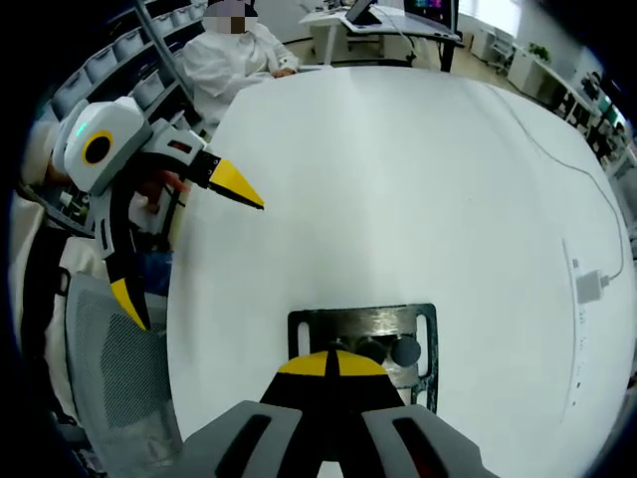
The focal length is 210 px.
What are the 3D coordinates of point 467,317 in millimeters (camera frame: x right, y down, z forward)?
(138, 64, 170)

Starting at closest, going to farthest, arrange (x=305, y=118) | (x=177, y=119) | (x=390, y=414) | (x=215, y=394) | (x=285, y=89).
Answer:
1. (x=390, y=414)
2. (x=215, y=394)
3. (x=305, y=118)
4. (x=285, y=89)
5. (x=177, y=119)

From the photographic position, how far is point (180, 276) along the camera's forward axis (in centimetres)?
23.1

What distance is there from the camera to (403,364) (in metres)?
0.113

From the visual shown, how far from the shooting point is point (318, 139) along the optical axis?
266 millimetres

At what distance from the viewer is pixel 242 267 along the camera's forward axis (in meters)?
0.220

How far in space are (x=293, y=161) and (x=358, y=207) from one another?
113mm

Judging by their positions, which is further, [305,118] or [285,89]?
[285,89]

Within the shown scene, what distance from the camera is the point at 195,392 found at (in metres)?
0.178

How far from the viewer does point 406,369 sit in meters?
0.127

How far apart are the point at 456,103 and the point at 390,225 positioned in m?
0.317

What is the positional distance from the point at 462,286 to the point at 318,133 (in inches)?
10.63

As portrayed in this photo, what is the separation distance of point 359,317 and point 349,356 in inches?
1.78

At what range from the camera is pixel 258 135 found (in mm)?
291

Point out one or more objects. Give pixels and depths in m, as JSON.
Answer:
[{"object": "dark round stopper", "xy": [405, 350], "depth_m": 0.115}]

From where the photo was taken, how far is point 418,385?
0.152 meters

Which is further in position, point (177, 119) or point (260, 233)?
point (177, 119)

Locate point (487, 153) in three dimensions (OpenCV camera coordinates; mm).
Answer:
(239, -150, 226)
